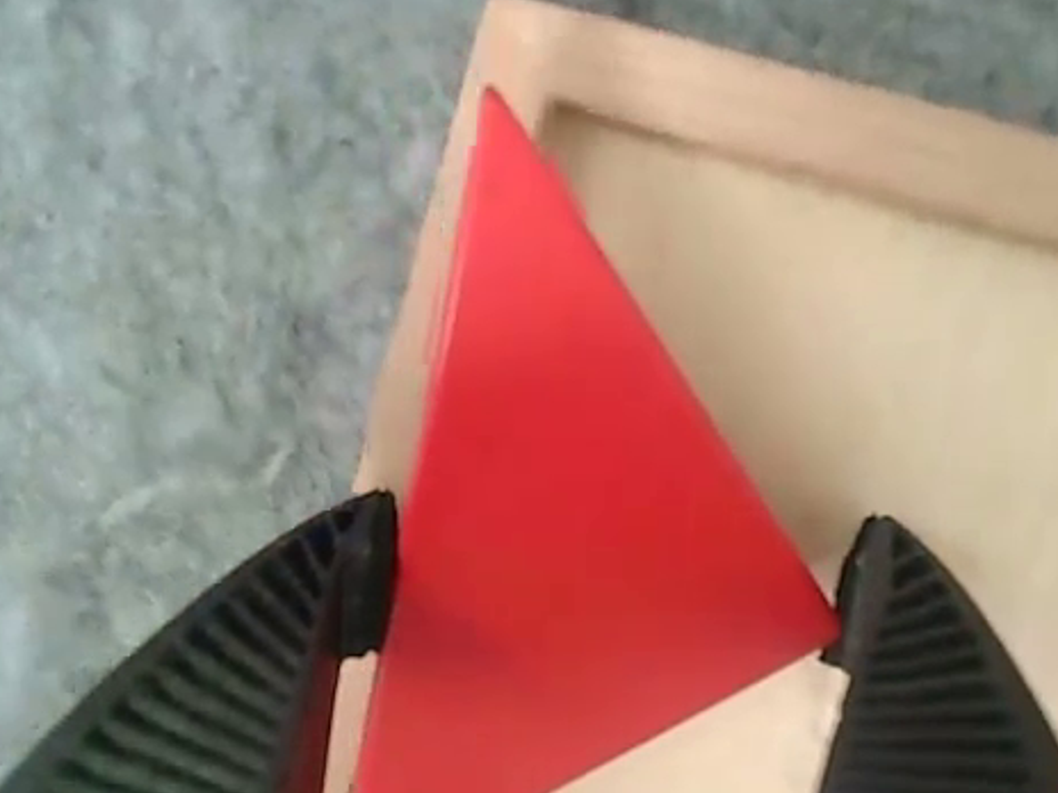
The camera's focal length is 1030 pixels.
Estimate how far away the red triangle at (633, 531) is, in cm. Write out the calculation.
Physical span ≈ 4.3 cm
Edge pixels: (409, 491), (804, 563)
Span in the image = √((804 − 409)² + (563 − 491)²) = 402 px
Distance = focal length × physical span / span in the image = 1030 × 4.3 / 402 = 11.0 cm
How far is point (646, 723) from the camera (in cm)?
11.6
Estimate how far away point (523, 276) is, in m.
0.107
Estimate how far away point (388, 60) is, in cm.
12.5
